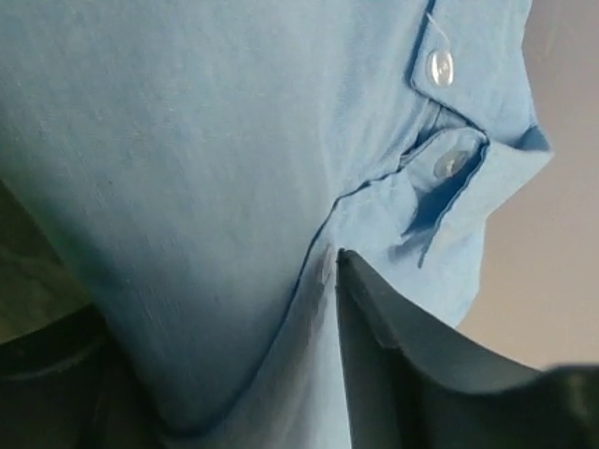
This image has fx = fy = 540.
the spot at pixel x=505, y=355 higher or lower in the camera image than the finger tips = lower
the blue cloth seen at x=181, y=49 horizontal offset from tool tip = left by 14 mm
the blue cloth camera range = 99 mm
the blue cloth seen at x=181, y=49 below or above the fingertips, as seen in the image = above
